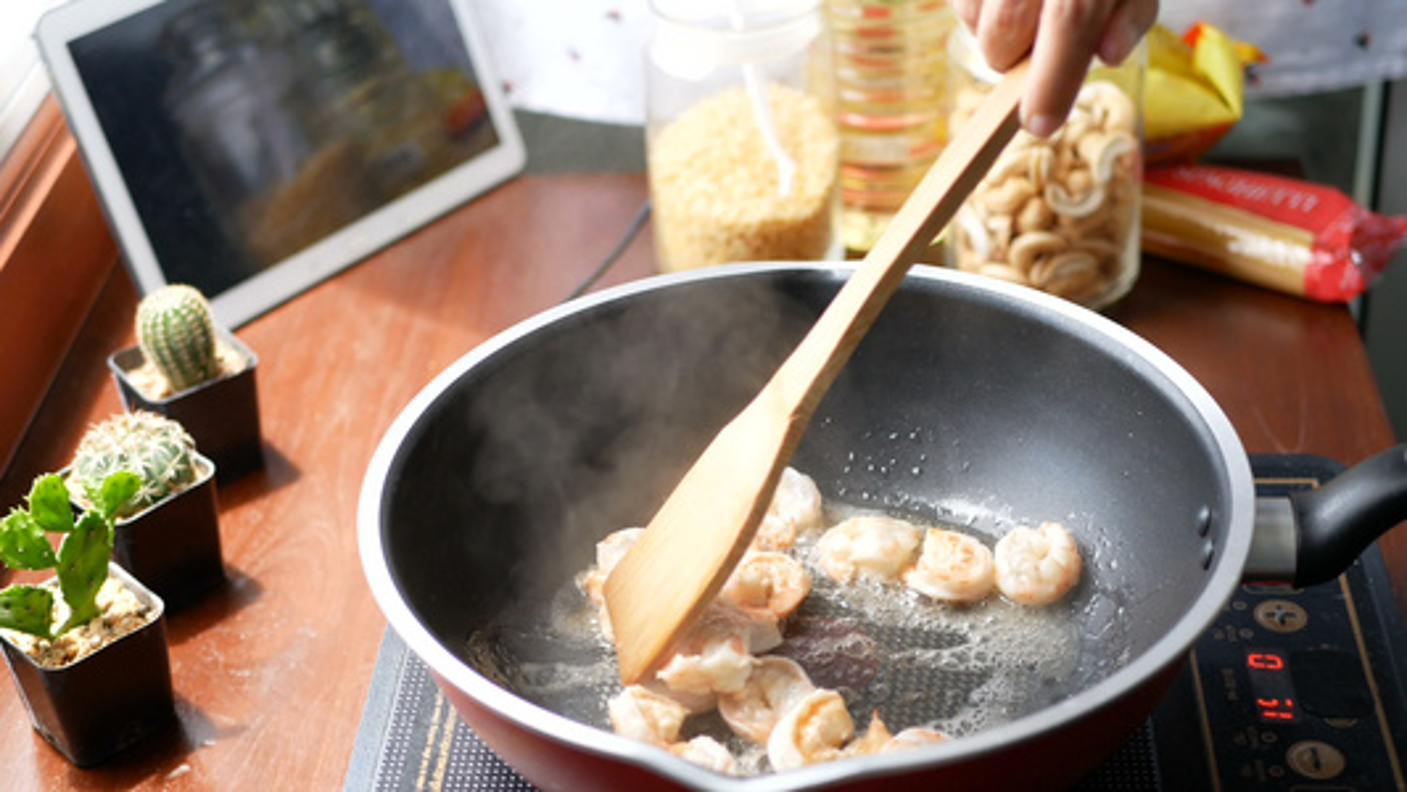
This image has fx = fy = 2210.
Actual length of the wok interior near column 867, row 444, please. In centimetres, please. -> About 29.6cm.
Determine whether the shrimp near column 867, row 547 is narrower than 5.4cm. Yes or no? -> Yes.
